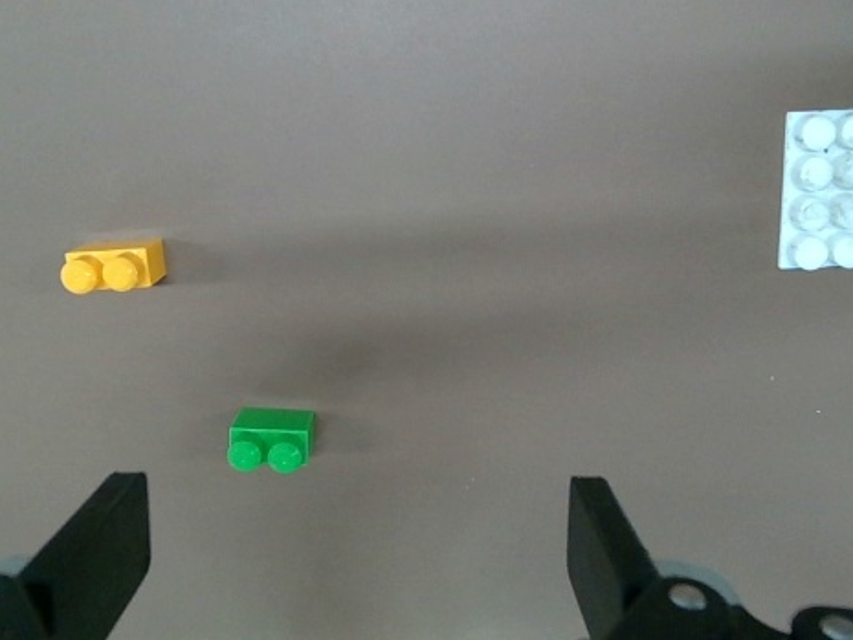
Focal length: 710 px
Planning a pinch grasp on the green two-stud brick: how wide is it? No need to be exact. Around 67 millimetres, I'd say.
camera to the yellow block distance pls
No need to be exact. 526 millimetres.
